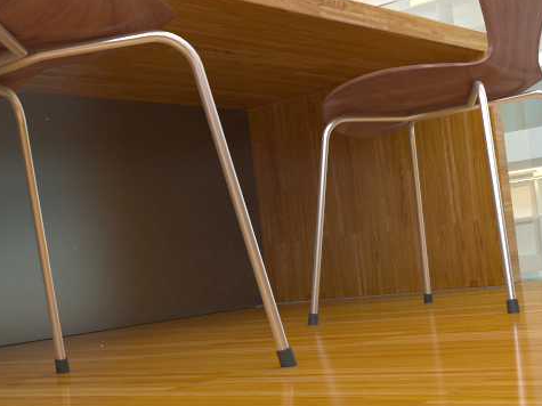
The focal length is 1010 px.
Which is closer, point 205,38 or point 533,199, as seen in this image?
point 205,38

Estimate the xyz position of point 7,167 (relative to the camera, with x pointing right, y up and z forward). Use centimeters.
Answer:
(-58, 8, 219)

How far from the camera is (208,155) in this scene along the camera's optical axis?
8.99ft

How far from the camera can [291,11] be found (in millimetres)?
1848

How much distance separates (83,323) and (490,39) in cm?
115

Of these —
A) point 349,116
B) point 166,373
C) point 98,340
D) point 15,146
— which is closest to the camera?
point 166,373

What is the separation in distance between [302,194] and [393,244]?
31 centimetres

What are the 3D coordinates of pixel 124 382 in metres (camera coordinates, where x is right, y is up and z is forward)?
(-0.16, -0.19, 1.07)

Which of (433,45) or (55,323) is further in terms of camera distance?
(433,45)

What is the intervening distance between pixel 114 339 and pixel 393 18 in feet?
2.86

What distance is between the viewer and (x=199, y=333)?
1.83m

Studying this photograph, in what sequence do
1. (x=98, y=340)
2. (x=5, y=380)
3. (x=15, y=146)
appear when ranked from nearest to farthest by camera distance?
(x=5, y=380) < (x=98, y=340) < (x=15, y=146)

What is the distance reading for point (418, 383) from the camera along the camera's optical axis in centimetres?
82

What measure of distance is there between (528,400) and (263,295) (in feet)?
1.39

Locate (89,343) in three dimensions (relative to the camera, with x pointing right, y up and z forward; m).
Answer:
(-0.34, -0.26, 1.87)

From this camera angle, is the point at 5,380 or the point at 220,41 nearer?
the point at 5,380

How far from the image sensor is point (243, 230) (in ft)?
3.48

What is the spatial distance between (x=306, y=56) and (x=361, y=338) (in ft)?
3.44

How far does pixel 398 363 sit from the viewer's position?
988 millimetres

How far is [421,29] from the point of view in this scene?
2229mm

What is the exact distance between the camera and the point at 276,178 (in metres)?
2.85

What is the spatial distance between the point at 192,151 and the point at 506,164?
80 cm

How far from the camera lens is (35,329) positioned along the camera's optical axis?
7.19 feet
